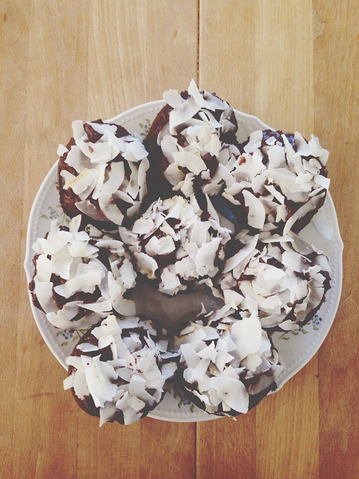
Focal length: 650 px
Operator: Give the depth of the white ceramic plate at (285, 342) relative to the camera. Tell me briefly.
Robot: The white ceramic plate at (285, 342) has a depth from the camera of 511 mm.
Operator: Give the depth of the chocolate cupcake at (190, 144) relative to the camera. Tell me briefly.
Robot: The chocolate cupcake at (190, 144) has a depth from the camera of 462 mm.
Operator: I'm about to grab the chocolate cupcake at (190, 144). How wide is it? Tell me briefly.
Robot: Width-wise, the chocolate cupcake at (190, 144) comes in at 81 mm.
